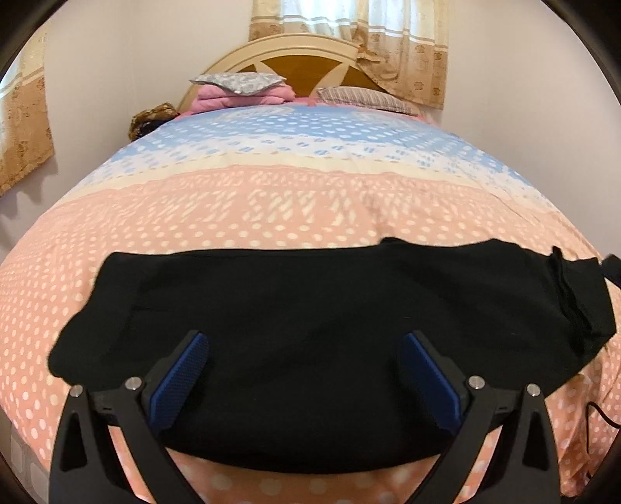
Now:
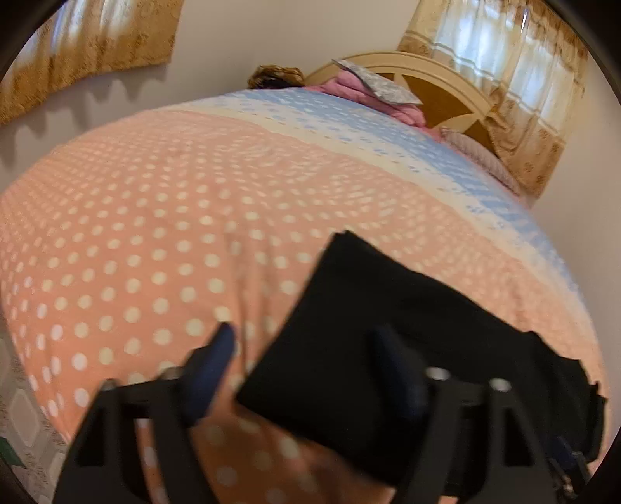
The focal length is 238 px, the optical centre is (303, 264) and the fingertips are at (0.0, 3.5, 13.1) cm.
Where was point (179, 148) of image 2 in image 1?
[53, 243]
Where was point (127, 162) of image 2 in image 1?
[26, 271]
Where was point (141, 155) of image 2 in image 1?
[33, 261]
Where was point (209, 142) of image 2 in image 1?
[71, 227]
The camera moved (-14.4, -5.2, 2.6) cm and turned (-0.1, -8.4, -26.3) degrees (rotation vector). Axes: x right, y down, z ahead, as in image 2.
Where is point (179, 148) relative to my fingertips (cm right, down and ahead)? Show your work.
Same point in image 1: (53, 243)
Lens distortion: too large to triangulate
Depth by eye ≈ 22.4 cm
Right of the camera ≈ -14.3 cm
Down from the camera ≈ -13.4 cm
Offset = (right, down, depth) - fingertips = (-14.3, -13.4, 22.4) - (0.0, 3.5, 13.1) = (-14.3, -16.9, 9.3) cm
Between the fingers? no
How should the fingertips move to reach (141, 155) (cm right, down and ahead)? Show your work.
Same point in image 1: (33, 261)
Lens distortion: too large to triangulate
Depth by eye ≈ 19.9 cm
Right of the camera ≈ -18.0 cm
Down from the camera ≈ -12.1 cm
Offset = (right, down, depth) - fingertips = (-18.0, -12.1, 19.9) - (0.0, 3.5, 13.1) = (-18.0, -15.6, 6.8) cm
Between the fingers? no
